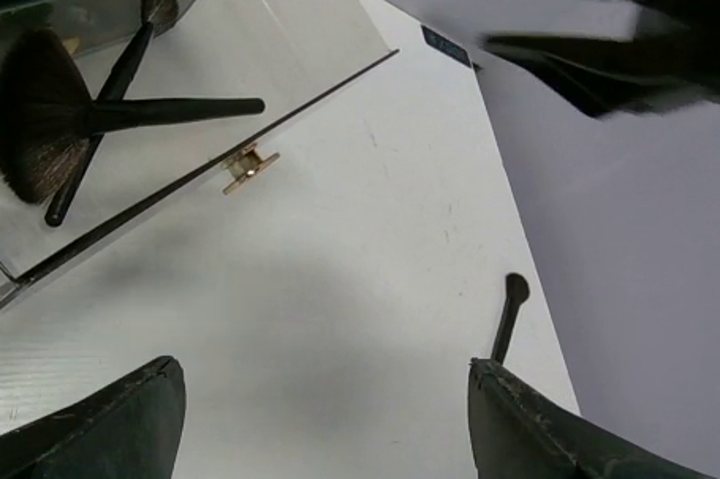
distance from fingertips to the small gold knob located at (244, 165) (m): 0.222
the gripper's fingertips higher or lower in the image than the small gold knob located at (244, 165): lower
